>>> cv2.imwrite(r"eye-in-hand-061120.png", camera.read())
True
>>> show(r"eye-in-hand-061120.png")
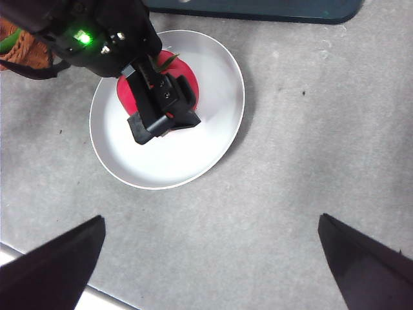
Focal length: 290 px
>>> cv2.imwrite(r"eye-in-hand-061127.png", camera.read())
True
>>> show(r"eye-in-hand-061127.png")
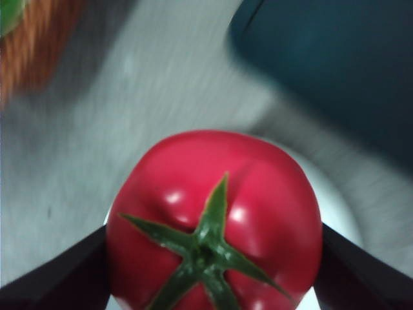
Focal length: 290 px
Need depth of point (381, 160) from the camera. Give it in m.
0.203 m.

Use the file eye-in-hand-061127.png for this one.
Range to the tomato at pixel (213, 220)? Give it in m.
0.074 m.

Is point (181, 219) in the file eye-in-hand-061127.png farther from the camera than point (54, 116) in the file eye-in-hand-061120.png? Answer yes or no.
No.

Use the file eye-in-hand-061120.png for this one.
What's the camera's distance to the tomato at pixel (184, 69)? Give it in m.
0.267 m.

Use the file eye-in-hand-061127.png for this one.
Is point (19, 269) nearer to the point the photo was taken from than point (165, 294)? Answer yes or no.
No.

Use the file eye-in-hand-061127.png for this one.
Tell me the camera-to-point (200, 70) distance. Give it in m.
0.225 m.

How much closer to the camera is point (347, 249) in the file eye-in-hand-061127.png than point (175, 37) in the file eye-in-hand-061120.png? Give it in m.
0.253 m.

